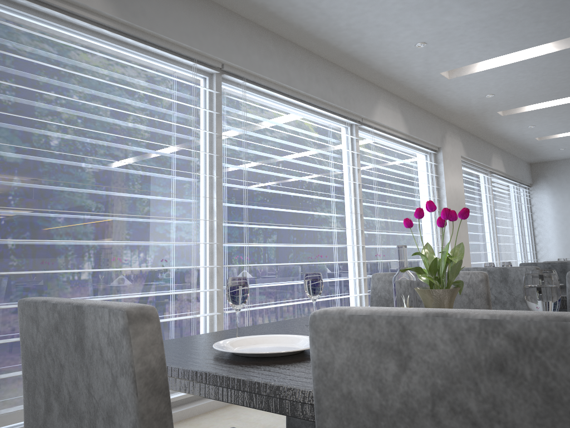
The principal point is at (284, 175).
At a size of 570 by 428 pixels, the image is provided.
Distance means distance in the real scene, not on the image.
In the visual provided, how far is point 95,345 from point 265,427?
2.13 m

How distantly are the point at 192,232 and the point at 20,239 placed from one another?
0.97 m

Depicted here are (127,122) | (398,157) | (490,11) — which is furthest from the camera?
(398,157)

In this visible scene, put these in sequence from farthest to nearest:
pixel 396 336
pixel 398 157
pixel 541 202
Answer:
pixel 541 202 → pixel 398 157 → pixel 396 336

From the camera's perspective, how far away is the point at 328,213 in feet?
13.8

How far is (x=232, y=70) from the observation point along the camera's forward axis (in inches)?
131

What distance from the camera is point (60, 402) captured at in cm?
68

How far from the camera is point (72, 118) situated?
253cm

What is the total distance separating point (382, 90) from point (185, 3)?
2478mm

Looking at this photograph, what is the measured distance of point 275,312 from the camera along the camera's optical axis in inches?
139

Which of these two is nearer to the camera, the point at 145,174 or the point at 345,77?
the point at 145,174

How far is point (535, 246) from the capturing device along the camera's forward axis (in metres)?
9.04

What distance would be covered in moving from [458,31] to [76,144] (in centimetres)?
285

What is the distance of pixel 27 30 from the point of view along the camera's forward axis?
232cm

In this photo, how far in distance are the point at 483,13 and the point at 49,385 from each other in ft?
11.8

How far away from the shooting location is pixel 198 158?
316cm

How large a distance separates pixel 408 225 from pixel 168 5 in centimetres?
239

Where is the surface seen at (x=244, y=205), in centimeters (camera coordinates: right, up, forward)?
(-28, -21, 343)

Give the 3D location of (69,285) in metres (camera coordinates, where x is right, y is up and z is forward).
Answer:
(-1.06, -0.54, 2.41)

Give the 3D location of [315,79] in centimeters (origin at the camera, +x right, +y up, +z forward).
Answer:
(25, 78, 402)

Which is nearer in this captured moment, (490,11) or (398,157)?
(490,11)

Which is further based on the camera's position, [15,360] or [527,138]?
[527,138]

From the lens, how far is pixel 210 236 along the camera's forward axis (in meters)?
3.10
